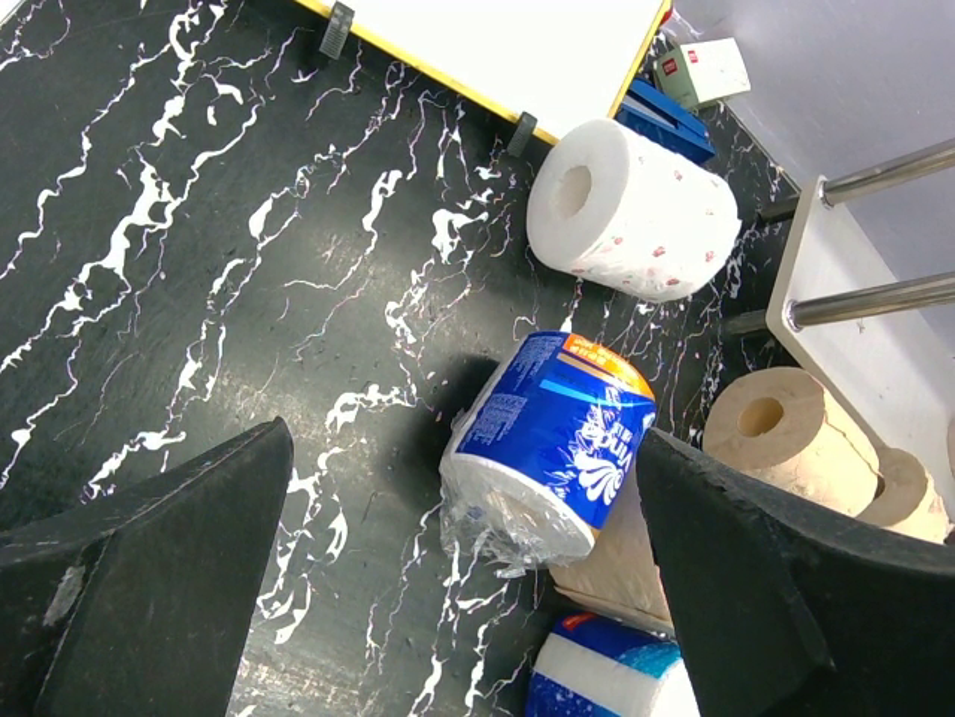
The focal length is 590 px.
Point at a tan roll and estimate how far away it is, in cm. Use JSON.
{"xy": [778, 426], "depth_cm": 48.3}
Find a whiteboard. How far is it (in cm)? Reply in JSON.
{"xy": [558, 63], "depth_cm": 42.2}
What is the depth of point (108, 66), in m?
0.31
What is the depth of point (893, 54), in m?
0.56
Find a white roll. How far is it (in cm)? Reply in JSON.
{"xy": [624, 215], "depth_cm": 37.8}
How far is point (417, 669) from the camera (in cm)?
36.6
